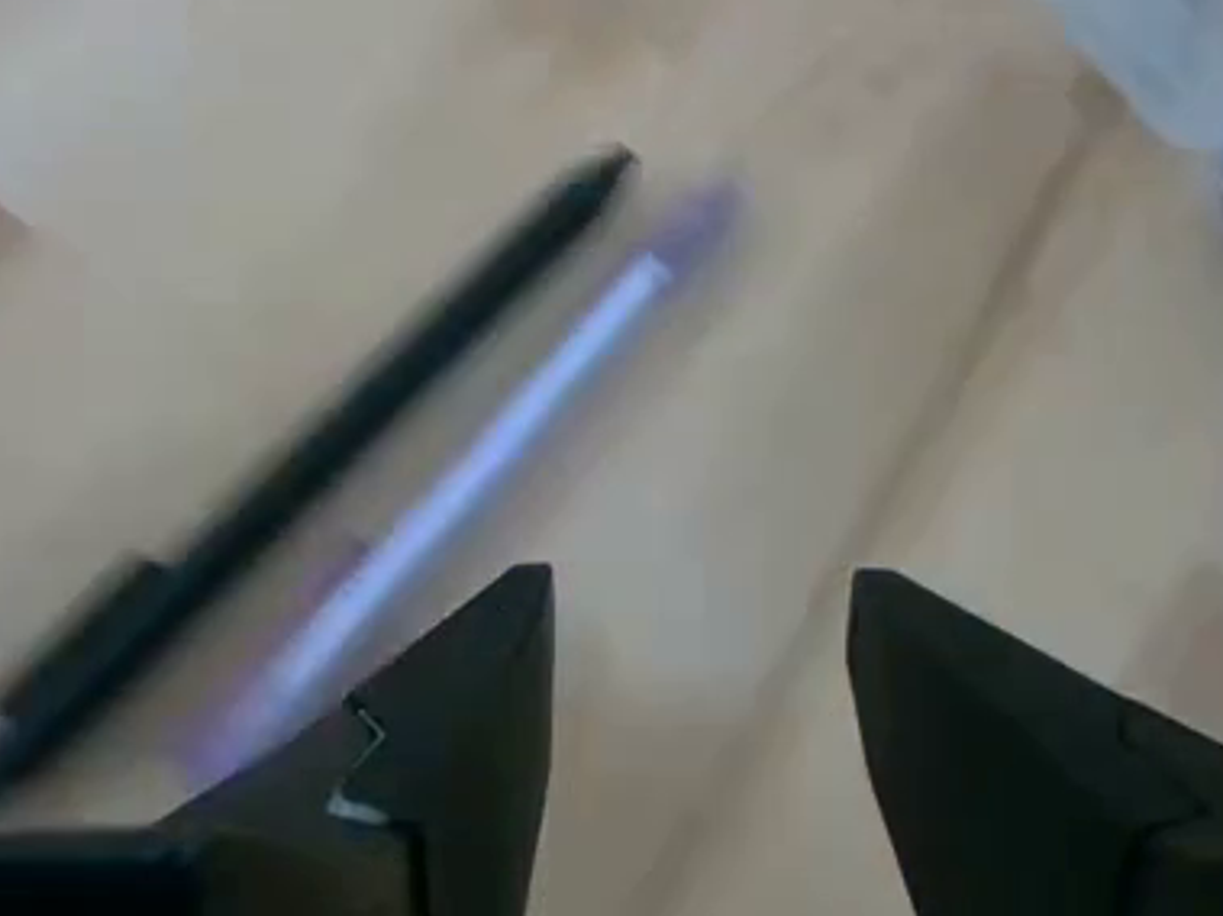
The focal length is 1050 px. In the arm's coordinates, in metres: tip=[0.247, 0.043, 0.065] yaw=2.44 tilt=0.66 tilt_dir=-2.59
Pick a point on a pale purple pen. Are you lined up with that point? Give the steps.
Pale purple pen: at (488, 453)
Where the gripper would land if it went straight down: (569, 654)
Offset right in the picture ≈ -0.014 m
Offset up in the picture ≈ 0.034 m
Picture right, in the arm's axes = (cos(yaw), sin(yaw)) = (cos(2.44), sin(2.44)) = (-0.764, 0.645)
Picture up, in the arm's axes = (-sin(yaw), cos(yaw)) = (-0.645, -0.764)
Move = offset right × picture right + offset up × picture up = -0.014 × (-0.764, 0.645) + 0.034 × (-0.645, -0.764) = (-0.011, -0.035) m
Goal = tip + move = (0.247, 0.043) + (-0.011, -0.035) = (0.236, 0.008) m
Distance to move = √((-0.011)² + (-0.035)²) = 0.037 m
Lined up (within 0.02 m)? 0.037 ≥ 0.02, so no
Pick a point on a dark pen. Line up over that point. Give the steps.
Dark pen: at (327, 469)
Where the gripper would land if it went straight down: (569, 654)
Offset right in the picture ≈ -0.041 m
Offset up in the picture ≈ 0.030 m
Picture right, in the arm's axes = (cos(yaw), sin(yaw)) = (cos(2.44), sin(2.44)) = (-0.764, 0.645)
Picture up, in the arm's axes = (-sin(yaw), cos(yaw)) = (-0.645, -0.764)
Move = offset right × picture right + offset up × picture up = -0.041 × (-0.764, 0.645) + 0.030 × (-0.645, -0.764) = (0.012, -0.049) m
Goal = tip + move = (0.247, 0.043) + (0.012, -0.049) = (0.259, -0.006) m
Distance to move = √(0.012² + (-0.049)²) = 0.050 m
Lined up to begin with (within 0.02 m)? 0.050 ≥ 0.02, so no
